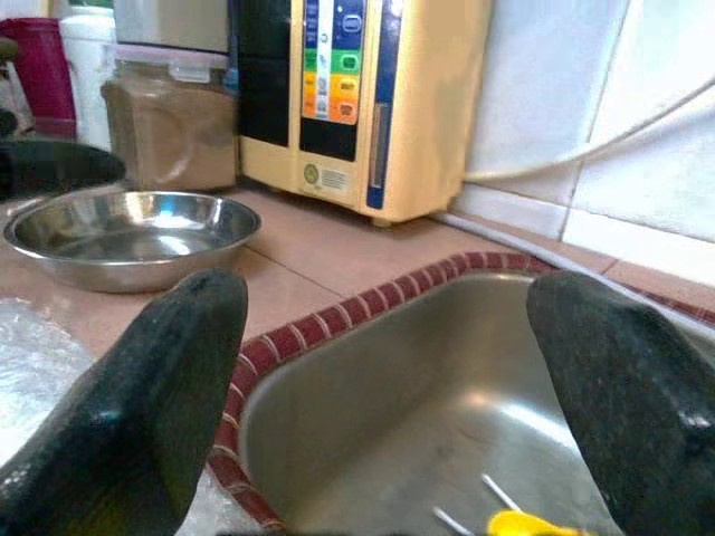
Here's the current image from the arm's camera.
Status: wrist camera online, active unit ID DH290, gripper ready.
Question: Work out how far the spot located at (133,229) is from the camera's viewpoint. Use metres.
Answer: The camera is 0.360 meters from the spot located at (133,229).

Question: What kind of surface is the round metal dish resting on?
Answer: It is resting on a pinkish-brown tiled countertop.

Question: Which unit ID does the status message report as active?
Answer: The active unit ID is DH290.

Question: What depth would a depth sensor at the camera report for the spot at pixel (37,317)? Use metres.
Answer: Close to 0.179 meters.

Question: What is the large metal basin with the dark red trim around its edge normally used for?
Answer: Washing dishes

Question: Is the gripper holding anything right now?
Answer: No, its two dark fingers are open with nothing held between them.

